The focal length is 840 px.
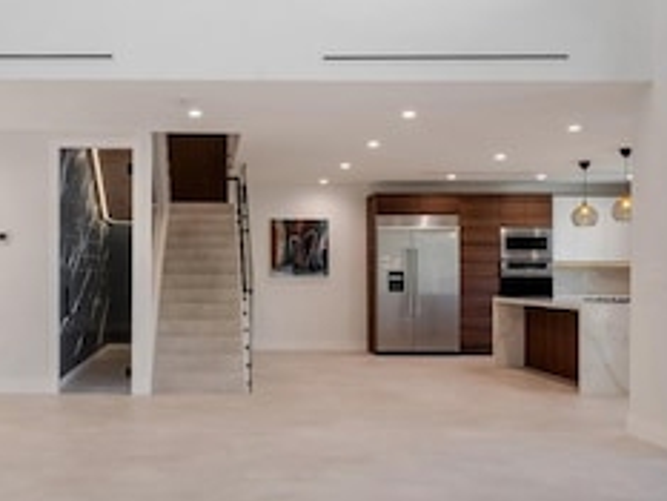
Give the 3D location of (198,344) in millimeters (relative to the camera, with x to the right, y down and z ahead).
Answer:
(-1524, 1047, 9188)

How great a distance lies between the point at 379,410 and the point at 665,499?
306cm

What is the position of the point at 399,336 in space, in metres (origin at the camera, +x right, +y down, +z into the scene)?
(0.91, 1.30, 13.02)

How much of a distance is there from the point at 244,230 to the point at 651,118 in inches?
205

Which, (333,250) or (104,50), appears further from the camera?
(333,250)

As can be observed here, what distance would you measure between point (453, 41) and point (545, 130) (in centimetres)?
268

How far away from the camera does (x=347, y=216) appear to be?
13556 millimetres

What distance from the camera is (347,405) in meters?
7.88

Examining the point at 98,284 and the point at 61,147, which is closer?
the point at 61,147

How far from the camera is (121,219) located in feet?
42.1

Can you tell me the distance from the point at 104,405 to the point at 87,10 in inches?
138

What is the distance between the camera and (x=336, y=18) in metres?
6.46

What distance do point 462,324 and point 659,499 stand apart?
842cm

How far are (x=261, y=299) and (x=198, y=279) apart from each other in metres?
2.99

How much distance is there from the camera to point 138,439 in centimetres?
598

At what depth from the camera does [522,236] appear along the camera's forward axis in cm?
1360

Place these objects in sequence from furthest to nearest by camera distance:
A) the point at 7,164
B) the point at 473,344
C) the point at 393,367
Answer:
the point at 473,344 → the point at 393,367 → the point at 7,164

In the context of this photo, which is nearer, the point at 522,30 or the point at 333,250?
the point at 522,30

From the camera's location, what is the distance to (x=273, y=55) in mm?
6390

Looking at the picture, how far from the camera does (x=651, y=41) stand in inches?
260

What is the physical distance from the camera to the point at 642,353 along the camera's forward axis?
667 centimetres

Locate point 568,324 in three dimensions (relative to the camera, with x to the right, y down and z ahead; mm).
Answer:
(2637, 873, 10341)

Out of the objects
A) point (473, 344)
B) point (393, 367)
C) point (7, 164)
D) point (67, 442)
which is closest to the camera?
point (67, 442)
